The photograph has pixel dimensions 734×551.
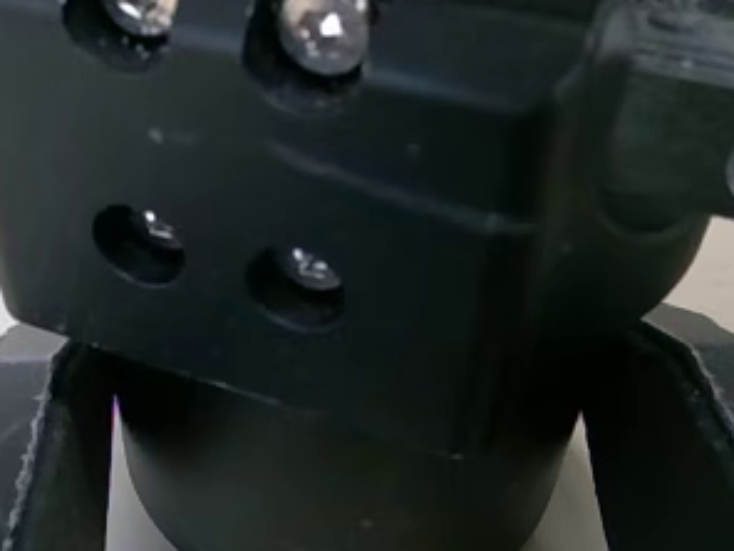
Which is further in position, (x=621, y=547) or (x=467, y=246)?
(x=621, y=547)

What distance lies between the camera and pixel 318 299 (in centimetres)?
6.4

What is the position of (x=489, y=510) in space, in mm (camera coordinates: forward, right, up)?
(82, 10, -19)

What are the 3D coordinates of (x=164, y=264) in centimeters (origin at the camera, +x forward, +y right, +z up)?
(6.6, -1.4, 0.1)

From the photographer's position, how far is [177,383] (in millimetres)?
75

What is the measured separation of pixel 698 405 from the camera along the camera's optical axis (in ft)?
0.231

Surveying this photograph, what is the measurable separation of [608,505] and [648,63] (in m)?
0.040

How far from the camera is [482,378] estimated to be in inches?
2.42

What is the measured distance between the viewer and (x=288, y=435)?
0.074m

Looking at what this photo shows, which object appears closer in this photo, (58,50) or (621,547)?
(58,50)

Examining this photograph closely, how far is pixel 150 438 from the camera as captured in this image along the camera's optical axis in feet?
0.271

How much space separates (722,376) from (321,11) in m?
0.040

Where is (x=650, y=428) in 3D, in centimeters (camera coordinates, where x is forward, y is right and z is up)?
(7.6, 2.1, -1.1)

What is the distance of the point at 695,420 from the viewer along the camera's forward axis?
0.070 m

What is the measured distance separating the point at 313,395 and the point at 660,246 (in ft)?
0.081

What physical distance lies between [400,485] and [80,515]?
0.080 feet

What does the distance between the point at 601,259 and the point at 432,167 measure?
0.050ft

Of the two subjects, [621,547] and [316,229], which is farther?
[621,547]

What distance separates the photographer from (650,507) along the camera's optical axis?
76 millimetres

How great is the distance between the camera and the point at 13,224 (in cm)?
6.5
